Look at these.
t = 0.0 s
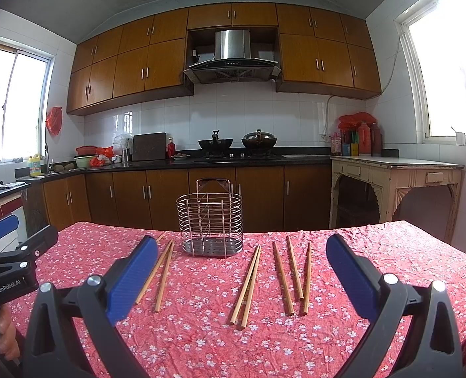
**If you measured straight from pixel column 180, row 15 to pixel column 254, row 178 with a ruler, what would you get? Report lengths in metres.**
1.9 metres

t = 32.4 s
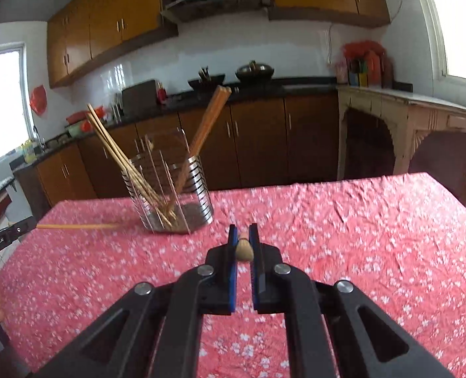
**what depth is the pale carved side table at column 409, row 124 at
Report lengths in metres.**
0.5 metres

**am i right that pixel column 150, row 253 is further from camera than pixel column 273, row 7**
No

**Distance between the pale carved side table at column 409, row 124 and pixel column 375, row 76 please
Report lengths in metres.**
1.1 metres

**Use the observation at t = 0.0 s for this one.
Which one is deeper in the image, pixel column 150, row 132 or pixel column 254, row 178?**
Pixel column 150, row 132

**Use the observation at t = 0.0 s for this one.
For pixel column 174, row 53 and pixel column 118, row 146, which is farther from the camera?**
Pixel column 118, row 146

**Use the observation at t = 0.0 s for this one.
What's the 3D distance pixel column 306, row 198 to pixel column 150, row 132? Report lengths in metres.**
1.8 metres

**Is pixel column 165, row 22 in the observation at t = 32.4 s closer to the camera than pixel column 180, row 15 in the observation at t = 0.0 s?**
Yes

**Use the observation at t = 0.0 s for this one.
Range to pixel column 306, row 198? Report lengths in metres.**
1.6 metres

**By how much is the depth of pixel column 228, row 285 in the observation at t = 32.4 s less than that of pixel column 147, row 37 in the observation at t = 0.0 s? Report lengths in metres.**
1.5 metres

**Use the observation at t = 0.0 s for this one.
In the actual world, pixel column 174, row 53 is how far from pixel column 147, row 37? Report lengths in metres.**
0.4 metres

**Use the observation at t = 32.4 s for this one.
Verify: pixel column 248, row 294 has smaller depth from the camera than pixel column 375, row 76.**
Yes

